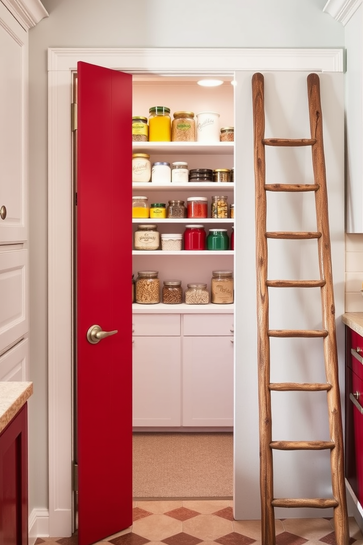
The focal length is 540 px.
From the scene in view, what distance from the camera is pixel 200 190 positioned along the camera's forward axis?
401 cm

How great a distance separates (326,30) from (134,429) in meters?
2.83

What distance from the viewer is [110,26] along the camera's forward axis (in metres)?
2.58

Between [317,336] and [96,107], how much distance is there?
4.62 ft

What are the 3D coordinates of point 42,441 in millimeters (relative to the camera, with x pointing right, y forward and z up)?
(-672, 2645, -813)

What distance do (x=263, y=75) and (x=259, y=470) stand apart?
191 cm

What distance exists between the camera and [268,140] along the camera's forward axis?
97.3 inches

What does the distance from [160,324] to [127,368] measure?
3.80ft

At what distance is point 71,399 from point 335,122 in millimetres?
1838

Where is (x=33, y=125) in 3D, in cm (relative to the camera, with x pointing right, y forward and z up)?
(-70, 255, 70)

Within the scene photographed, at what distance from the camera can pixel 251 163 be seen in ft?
8.56

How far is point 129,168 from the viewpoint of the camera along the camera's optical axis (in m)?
2.58

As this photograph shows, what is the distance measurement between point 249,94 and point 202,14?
0.45 m

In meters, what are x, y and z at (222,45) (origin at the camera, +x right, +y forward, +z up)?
(0.20, 2.61, 1.10)

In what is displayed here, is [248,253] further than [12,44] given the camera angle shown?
Yes

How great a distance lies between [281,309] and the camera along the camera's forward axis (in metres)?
2.65

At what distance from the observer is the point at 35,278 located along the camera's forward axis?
2602 mm

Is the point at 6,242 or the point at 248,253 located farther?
the point at 248,253

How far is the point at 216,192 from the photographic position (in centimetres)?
404

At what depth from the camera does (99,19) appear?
2.58 metres
